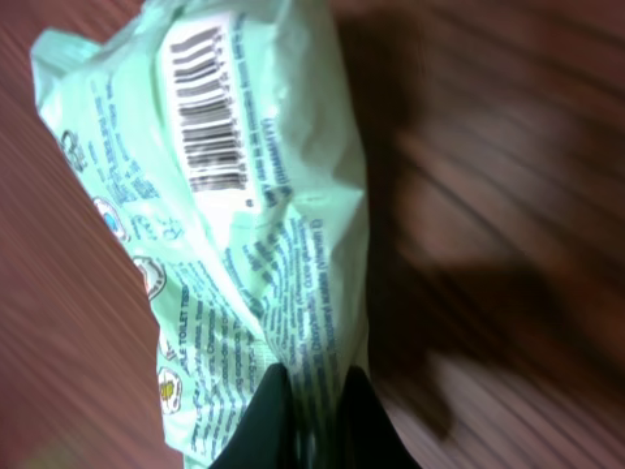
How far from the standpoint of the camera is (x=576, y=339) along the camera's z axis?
8.4 cm

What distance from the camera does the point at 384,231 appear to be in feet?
0.331

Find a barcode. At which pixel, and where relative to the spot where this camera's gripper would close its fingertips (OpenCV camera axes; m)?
(206,111), offset (-0.023, -0.057, -0.016)

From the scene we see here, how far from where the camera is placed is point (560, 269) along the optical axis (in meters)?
0.083

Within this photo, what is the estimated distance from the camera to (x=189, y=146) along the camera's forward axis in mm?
83

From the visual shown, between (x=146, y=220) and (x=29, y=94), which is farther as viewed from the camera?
(x=29, y=94)

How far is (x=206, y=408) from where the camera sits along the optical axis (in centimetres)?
10.8

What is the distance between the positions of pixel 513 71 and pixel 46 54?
0.418ft

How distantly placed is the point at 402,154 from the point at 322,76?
0.093 ft

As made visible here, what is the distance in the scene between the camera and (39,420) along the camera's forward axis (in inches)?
9.19

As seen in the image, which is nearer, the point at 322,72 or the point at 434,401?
the point at 322,72

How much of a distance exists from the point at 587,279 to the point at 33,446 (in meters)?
0.294

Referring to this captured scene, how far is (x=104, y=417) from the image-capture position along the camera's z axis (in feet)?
0.640

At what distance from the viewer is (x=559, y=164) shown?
78 millimetres

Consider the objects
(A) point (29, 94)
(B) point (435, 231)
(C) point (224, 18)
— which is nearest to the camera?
(C) point (224, 18)

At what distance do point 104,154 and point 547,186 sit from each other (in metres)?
0.096

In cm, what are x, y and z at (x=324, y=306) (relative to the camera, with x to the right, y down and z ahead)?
(0.2, 1.3, 7.7)

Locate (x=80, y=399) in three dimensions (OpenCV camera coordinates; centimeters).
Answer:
(-11.0, 7.8, 20.3)

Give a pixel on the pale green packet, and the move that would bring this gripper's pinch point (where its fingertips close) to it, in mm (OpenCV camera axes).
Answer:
(242, 196), offset (-17, -42, -13)
